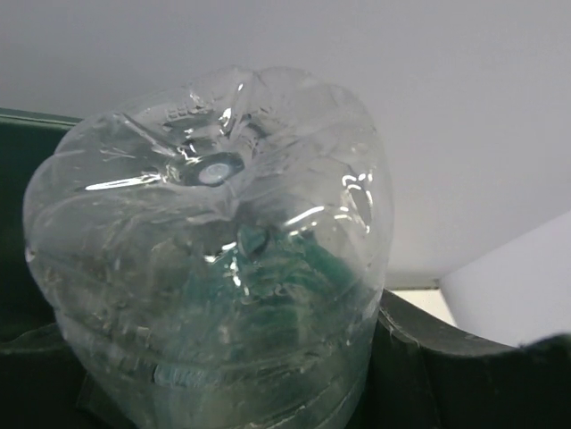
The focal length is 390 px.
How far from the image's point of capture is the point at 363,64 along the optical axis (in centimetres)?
36.3

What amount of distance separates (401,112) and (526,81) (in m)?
0.146

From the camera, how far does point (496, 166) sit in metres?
0.592

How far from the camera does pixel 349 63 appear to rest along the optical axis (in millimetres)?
356

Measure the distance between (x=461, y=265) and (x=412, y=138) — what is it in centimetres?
64.3

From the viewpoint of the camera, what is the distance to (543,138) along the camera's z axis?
0.557 metres

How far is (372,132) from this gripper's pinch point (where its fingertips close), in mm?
330

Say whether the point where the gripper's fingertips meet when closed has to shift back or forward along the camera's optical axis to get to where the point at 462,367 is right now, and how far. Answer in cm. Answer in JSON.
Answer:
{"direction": "back", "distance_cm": 10.6}

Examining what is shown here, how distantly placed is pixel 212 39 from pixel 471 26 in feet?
0.768

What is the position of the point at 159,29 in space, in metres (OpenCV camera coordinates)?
(-0.094, -0.137, 0.284)

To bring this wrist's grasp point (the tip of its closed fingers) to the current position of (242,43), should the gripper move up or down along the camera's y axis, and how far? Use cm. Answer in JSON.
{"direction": "up", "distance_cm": 15.6}

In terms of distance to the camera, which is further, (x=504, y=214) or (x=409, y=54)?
(x=504, y=214)

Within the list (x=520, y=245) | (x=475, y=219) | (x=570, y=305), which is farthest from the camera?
(x=520, y=245)

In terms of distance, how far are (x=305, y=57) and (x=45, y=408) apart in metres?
0.334

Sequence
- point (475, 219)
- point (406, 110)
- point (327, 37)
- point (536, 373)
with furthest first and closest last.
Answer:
point (475, 219) → point (406, 110) → point (327, 37) → point (536, 373)

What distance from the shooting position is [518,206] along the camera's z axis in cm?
75.8

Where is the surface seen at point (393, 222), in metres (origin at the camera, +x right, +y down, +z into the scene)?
(0.173, 0.012, 0.628)

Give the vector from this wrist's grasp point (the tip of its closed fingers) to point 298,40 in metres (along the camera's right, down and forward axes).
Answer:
(0.018, -0.163, 0.174)

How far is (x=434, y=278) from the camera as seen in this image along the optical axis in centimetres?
104.5

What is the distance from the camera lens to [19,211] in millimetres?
269

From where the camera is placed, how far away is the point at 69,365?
6.0 cm

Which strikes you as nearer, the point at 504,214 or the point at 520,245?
the point at 504,214

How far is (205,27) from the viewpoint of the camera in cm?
29.3

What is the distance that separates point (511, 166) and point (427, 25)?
1.176ft

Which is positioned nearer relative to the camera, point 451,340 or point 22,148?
point 451,340

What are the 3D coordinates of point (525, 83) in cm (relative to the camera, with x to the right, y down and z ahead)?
(27.3, -14.8, 44.2)

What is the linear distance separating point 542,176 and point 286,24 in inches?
22.62
